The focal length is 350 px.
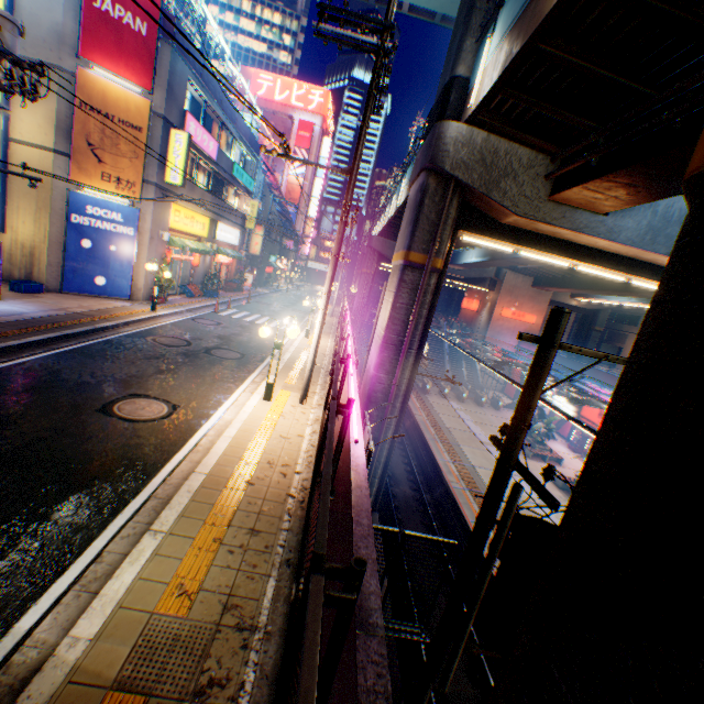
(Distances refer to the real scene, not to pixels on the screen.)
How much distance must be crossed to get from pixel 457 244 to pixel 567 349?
77.4 feet

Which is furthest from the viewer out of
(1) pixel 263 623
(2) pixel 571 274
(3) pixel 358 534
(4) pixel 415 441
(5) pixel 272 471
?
(2) pixel 571 274

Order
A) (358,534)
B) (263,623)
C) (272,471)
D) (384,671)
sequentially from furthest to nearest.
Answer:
(272,471), (358,534), (263,623), (384,671)

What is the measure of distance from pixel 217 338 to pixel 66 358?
621 centimetres

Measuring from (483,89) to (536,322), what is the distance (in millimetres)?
40312

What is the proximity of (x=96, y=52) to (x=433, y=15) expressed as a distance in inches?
1029

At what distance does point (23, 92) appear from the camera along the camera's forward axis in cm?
824

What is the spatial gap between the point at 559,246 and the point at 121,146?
61.9 feet

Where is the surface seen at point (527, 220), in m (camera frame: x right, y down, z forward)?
(6.01, -4.50, 12.06)

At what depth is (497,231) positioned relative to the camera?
44.1 ft

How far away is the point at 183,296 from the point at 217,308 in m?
3.35

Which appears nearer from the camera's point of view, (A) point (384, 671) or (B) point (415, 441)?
(A) point (384, 671)

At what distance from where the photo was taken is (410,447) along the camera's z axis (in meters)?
26.3

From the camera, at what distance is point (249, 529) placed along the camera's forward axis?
16.2 feet

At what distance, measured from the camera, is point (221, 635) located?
3521mm

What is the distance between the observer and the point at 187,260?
75.0ft

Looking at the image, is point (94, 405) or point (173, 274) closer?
point (94, 405)

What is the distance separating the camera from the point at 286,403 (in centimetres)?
970

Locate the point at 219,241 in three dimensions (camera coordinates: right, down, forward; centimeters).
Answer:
(-1056, -880, 2803)

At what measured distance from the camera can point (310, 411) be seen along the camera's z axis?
375 inches

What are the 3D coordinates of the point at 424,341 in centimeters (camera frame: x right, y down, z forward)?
(292, -42, 1427)

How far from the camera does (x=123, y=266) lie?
1686cm

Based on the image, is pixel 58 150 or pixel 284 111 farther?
pixel 284 111
